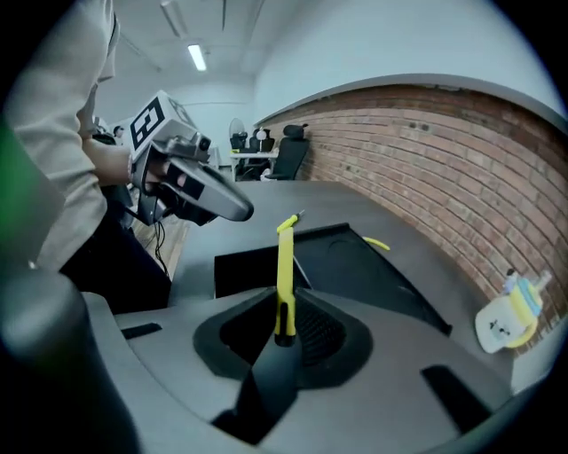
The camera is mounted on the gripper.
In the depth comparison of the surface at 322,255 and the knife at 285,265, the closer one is the knife at 285,265.
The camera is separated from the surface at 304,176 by 149.3 centimeters.
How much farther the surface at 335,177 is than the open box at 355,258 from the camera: 84.9 centimeters.
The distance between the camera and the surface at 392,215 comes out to 49.4 centimeters.
